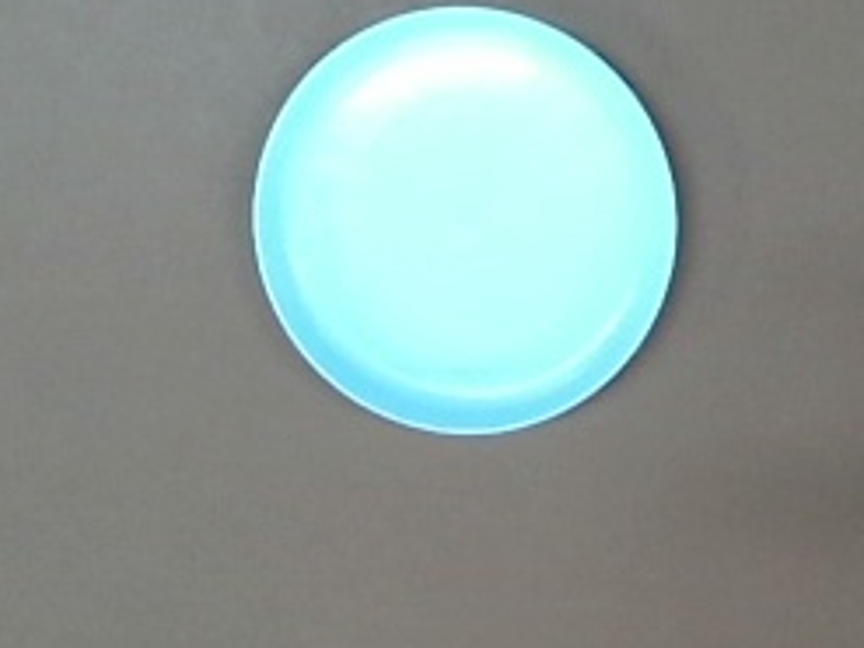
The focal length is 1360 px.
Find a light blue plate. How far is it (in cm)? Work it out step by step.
Position in the image: (466, 211)
Endpoints: (466, 8), (466, 432)
Apparent size = 432 − 8 = 424 px
True size ≈ 18.4 cm
Depth = focal length × true size ÷ apparent size = 1360 × 18.4 ÷ 424 = 59.0 cm
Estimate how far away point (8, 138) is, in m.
0.610
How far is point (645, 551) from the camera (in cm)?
63.7
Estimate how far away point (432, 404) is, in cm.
61.5
